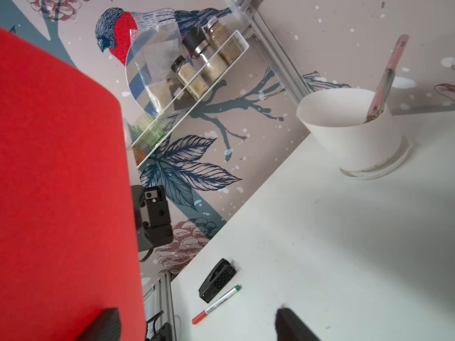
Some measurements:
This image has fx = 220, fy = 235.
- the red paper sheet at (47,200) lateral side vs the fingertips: left
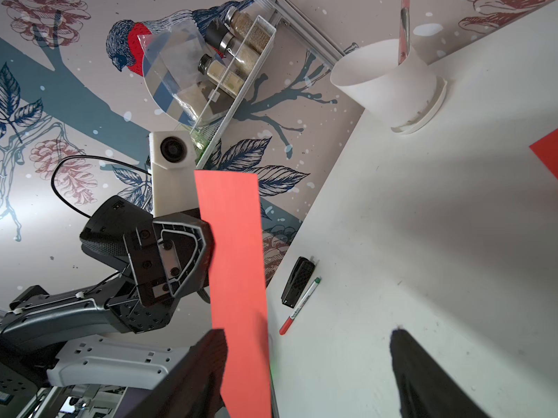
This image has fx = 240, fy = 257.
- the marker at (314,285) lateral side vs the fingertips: right
